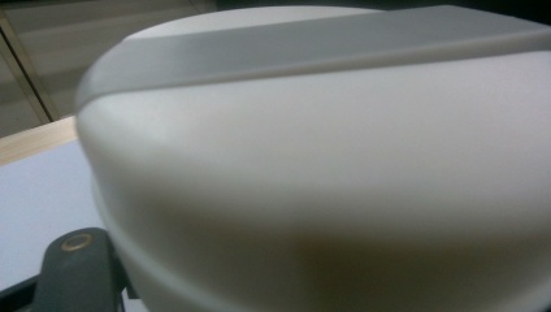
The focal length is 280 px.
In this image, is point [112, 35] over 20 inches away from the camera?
Yes.
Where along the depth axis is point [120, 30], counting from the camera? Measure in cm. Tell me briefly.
Measured from the camera, point [120, 30] is 121.9 centimetres away.
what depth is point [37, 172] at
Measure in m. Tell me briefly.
Seen from the camera, point [37, 172] lies at a depth of 0.202 metres.
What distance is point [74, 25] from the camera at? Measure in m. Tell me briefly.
The distance between the lens and point [74, 25] is 1.099 metres.
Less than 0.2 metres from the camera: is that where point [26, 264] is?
Yes.
